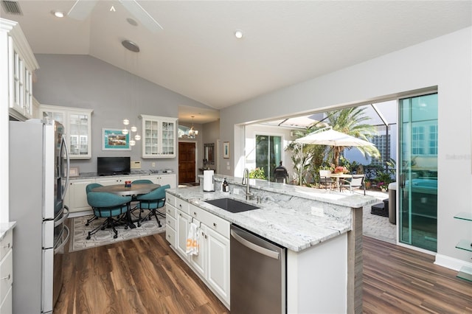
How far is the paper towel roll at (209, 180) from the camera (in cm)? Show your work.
Opposite edges: (208, 169), (208, 191)
Actual span: about 32.5 cm
Span in pixels = 191 - 169 = 22 px
Focal length: about 220 px
Distance = focal length * actual span / span in pixels = 220 * 32.5 / 22 = 325.0 cm
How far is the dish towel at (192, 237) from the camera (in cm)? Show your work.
Opposite edges: (193, 222), (191, 255)
Actual span: about 36.1 cm
Span in pixels = sqrt((193 - 191)^2 + (255 - 222)^2) = 33 px
Distance = focal length * actual span / span in pixels = 220 * 36.1 / 33 = 240.7 cm
